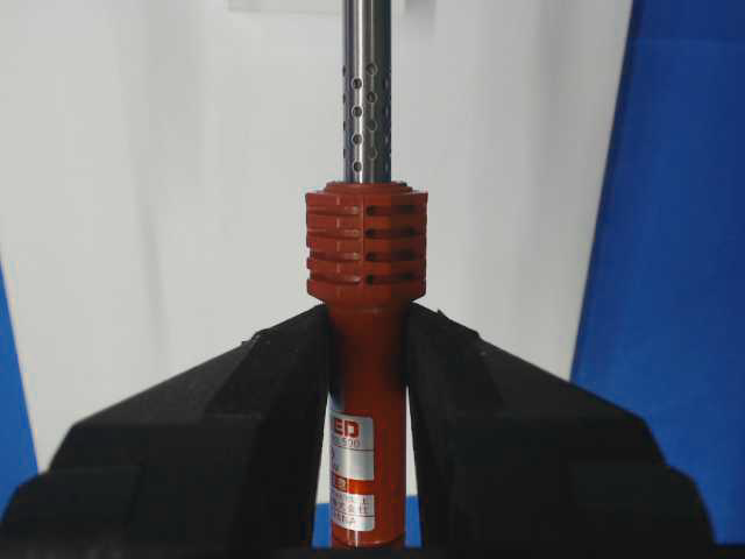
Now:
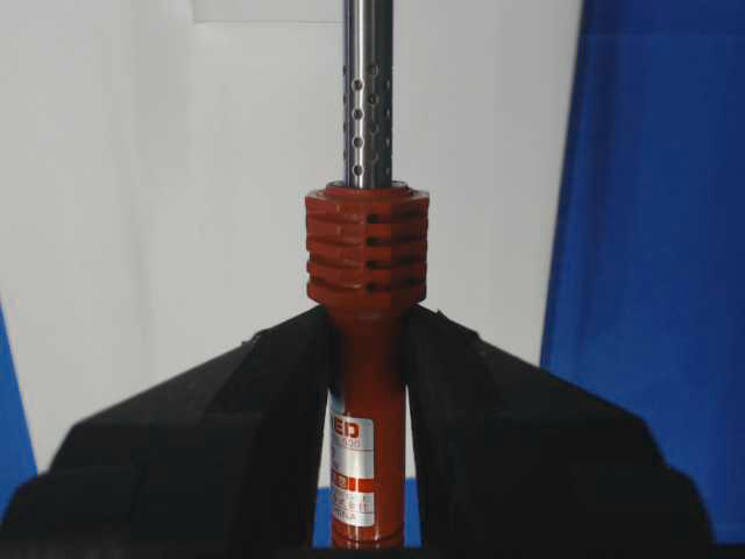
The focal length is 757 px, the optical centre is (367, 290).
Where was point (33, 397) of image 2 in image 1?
[37, 400]
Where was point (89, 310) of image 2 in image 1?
[100, 309]
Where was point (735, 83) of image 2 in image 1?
out of view
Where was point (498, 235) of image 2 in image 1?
[533, 242]
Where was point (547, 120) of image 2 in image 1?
[590, 123]
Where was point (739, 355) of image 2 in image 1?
out of view
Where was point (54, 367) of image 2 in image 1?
[60, 368]
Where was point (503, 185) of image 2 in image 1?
[541, 190]
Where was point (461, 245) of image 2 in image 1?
[494, 251]
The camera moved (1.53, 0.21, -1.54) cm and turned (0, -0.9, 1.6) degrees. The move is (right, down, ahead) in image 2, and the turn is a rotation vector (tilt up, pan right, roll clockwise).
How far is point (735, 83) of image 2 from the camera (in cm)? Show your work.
Match in image 1: out of view, so can't triangulate
Depth by eye: about 29.8 cm
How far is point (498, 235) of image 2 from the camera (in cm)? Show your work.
Match in image 1: (533, 242)
Lens distortion: small
Without the rotation = (533, 242) rotated by (0, 0.9, -1.6) degrees = (544, 237)
Disparity in x = 544 - 498 = 46 px
Pixels from centre = 544 - 367 = 177 px
Depth = (focal length * move right - pixels from centre * move ahead) / disparity = (757 * 1.53 - 177 * (-1.54)) / 46 = (1158.21 - (-272.58)) / 46 = 1430.79 / 46 = 31.1 cm
